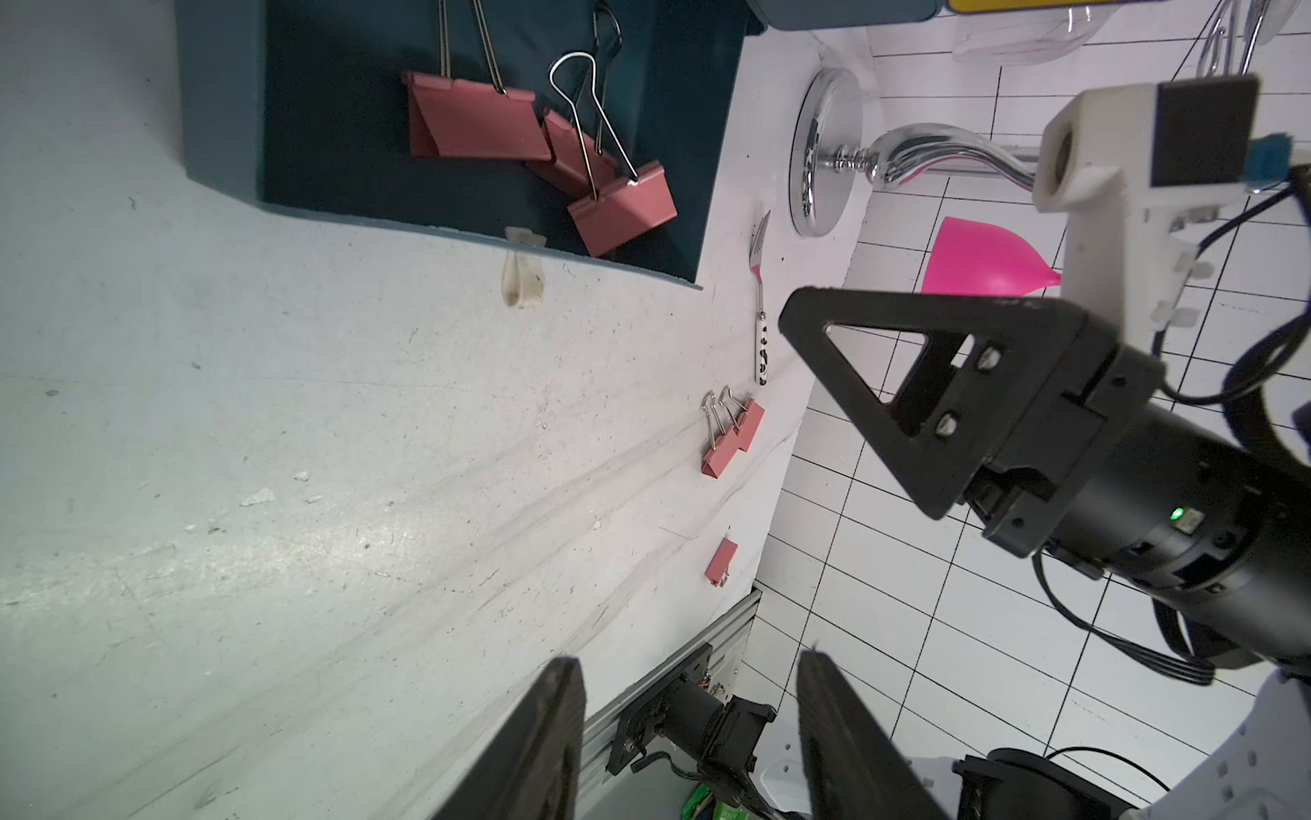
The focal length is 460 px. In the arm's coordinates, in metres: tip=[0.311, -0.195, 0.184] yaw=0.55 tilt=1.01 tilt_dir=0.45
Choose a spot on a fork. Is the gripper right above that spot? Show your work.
Fork: at (760, 313)
Going straight down, the gripper lands at: (301, 426)
Gap right in the picture ≈ 0.389 m
Gap up in the picture ≈ -0.078 m, after correcting for the viewing angle (in raw pixels, the point is above the landing spot)
Picture right, in the arm's axes = (cos(yaw), sin(yaw)) = (cos(0.55), sin(0.55)) = (0.853, 0.523)
Picture up, in the arm's axes = (-sin(yaw), cos(yaw)) = (-0.523, 0.853)
Move = gap right × picture right + gap up × picture up = 0.389 × (0.853, 0.523) + (-0.078) × (-0.523, 0.853) = (0.373, 0.137) m
Goal = tip + move = (0.311, -0.195) + (0.373, 0.137) = (0.684, -0.058) m
Distance to move = √(0.373² + 0.137²) = 0.397 m
Lined up (within 0.02 m)? 0.397 ≥ 0.02, so no
